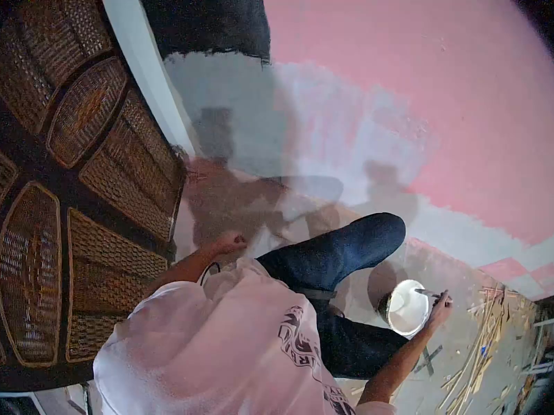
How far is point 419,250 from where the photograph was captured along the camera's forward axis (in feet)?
3.956

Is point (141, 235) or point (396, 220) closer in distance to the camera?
point (396, 220)

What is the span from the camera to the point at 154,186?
872 mm

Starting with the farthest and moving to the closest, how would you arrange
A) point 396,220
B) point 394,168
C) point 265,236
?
point 265,236 > point 394,168 > point 396,220

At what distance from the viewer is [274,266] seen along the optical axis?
1.756ft

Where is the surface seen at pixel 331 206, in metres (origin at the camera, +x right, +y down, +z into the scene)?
(0.331, -0.009, 1.268)

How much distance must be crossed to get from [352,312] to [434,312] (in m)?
0.617

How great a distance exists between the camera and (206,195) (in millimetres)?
1295

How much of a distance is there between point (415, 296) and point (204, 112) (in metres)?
1.515

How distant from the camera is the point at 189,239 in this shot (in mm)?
1248

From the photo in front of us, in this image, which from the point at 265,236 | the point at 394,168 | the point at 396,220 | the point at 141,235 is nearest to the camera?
the point at 396,220

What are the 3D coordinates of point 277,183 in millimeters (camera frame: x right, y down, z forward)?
(1, -144, 1280)

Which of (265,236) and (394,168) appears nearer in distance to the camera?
(394,168)

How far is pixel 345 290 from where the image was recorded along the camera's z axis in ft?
3.541

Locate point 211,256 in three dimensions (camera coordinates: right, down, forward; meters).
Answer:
(-0.413, 0.311, 1.268)

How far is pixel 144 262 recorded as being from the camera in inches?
30.65

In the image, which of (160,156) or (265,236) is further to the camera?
(265,236)

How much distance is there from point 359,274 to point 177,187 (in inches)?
46.18

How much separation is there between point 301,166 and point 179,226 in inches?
32.70

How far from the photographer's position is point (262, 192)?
1.293 m

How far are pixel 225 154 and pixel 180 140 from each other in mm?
310

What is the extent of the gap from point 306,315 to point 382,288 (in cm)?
102.1

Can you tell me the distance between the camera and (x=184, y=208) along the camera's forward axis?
1.259 metres
